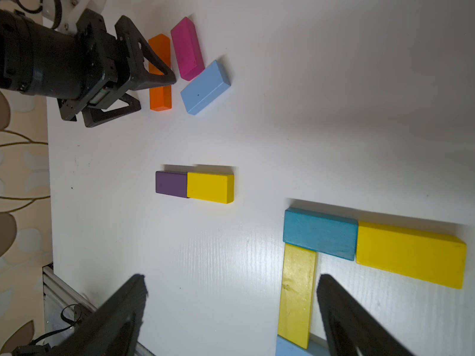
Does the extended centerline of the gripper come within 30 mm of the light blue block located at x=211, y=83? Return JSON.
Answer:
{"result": false}
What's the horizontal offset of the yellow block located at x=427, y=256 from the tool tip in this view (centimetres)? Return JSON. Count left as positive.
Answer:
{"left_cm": -13.8}
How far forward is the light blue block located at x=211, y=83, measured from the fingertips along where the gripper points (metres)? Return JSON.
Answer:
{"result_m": 0.178}
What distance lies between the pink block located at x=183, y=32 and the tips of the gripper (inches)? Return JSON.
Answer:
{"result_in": 10.2}
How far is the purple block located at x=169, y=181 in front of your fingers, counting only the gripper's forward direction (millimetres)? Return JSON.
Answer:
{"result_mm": 169}
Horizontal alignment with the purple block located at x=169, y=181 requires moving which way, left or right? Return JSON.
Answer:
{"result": "left"}
